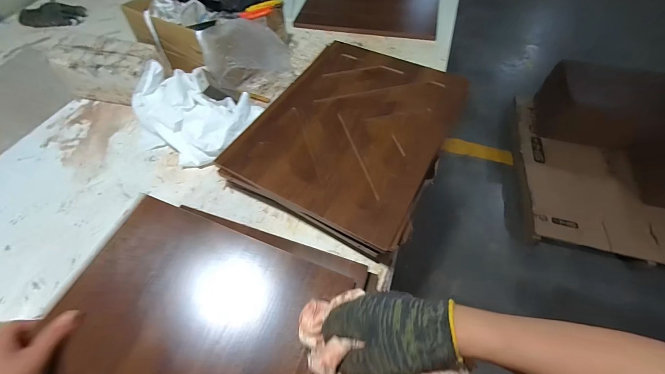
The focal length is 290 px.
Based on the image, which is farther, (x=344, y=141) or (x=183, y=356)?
(x=344, y=141)

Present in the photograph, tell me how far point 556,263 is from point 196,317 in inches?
62.36

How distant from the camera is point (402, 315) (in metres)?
0.280

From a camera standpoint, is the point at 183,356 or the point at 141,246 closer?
the point at 183,356

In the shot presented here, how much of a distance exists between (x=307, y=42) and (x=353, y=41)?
13.7 centimetres

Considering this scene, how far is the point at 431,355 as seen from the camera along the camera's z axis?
25.7cm

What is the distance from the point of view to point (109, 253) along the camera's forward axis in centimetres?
37.2

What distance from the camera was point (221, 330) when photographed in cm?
34.8

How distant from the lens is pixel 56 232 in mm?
517

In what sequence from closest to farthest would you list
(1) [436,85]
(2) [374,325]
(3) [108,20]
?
(2) [374,325] < (1) [436,85] < (3) [108,20]

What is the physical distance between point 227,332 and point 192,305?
0.055 metres

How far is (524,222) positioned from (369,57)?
1.307 metres

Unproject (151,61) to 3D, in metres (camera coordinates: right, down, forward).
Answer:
(-0.390, -0.269, 0.616)

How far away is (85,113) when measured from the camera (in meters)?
0.683

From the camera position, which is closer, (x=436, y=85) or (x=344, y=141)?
(x=344, y=141)

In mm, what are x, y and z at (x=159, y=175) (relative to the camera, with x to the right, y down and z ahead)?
(-350, -24, 581)

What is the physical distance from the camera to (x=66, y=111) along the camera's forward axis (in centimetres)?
68.2

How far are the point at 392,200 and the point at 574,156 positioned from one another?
1702 mm

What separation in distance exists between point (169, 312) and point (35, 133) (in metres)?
0.618

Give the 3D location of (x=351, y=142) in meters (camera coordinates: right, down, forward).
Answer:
(0.035, -0.082, 0.525)

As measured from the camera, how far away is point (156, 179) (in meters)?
0.576

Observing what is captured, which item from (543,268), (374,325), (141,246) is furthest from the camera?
(543,268)

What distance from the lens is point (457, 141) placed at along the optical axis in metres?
1.786
